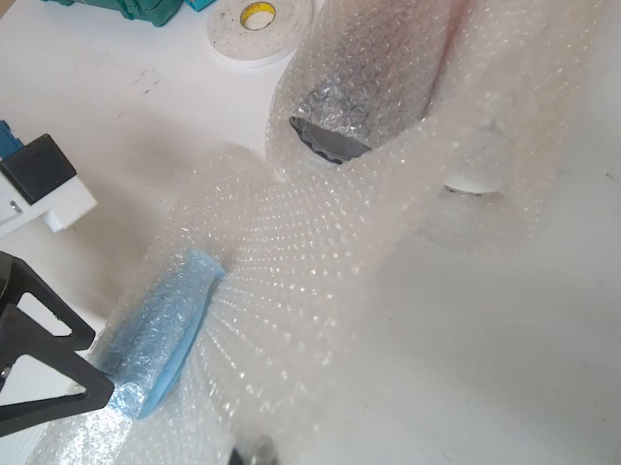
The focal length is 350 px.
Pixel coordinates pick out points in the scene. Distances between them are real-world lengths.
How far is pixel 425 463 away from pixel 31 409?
0.838ft

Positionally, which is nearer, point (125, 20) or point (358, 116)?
point (358, 116)

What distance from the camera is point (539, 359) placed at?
27.9 centimetres

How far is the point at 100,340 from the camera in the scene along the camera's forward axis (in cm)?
26.1

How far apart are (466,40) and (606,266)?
185mm

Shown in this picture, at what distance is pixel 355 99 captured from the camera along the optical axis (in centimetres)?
25.2

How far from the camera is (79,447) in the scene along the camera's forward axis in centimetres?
23.2

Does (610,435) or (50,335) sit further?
(610,435)

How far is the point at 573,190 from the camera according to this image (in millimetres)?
329

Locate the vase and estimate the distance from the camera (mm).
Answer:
(167,322), 251 mm

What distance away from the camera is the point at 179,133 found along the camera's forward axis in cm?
37.2

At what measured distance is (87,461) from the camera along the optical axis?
229mm

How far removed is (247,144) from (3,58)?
397 millimetres

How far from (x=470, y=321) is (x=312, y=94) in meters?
0.195

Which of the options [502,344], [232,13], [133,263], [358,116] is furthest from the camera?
[232,13]

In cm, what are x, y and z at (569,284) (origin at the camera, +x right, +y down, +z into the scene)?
(18.6, 3.8, 29.9)

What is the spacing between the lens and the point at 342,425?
0.856 feet

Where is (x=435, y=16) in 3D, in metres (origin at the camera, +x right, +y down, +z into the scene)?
(0.085, -0.144, 0.287)
